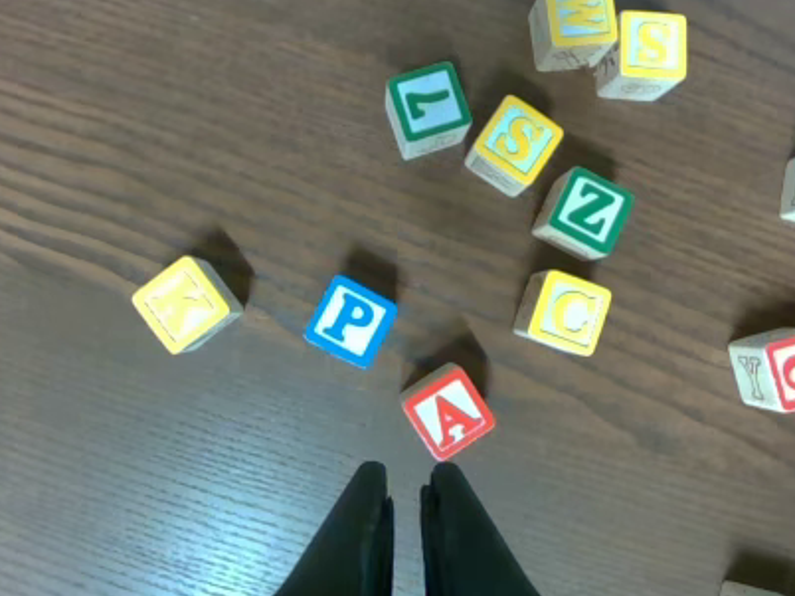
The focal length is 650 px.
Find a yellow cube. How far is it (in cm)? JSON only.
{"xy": [188, 307], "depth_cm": 26.5}
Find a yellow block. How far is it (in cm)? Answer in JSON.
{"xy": [655, 32], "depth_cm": 28.3}
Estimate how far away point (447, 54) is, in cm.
31.0
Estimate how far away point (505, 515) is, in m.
0.296
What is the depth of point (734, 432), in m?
0.304
